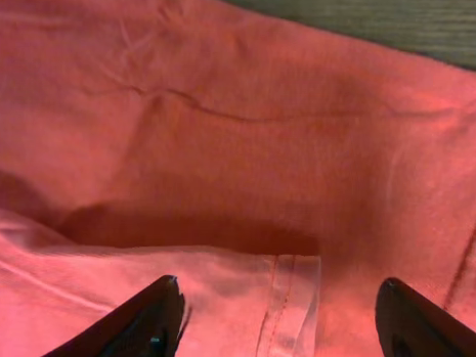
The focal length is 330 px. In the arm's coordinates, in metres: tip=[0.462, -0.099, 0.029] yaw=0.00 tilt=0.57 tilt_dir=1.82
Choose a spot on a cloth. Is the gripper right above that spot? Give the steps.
Cloth: pixel (175, 121)
Going straight down, the gripper lands at: (289, 275)
Gap right in the image ≈ -0.050 m
Gap up in the image ≈ 0.062 m
Image right, in the arm's axes = (cos(yaw), sin(yaw)) = (cos(0.00), sin(0.00)) = (1.000, 0.000)
Image up, in the arm's axes = (-sin(yaw), cos(yaw)) = (0.000, 1.000)
Move = gap right * image right + gap up * image up = -0.050 * (1.000, 0.000) + 0.062 * (0.000, 1.000) = (-0.050, 0.062) m
New position = tip + move = (0.462, -0.099) + (-0.050, 0.062) = (0.412, -0.037) m
Distance to move = sqrt((-0.050)^2 + 0.062^2) = 0.080 m
Lined up (within 0.02 m)? 0.080 >= 0.02, so no
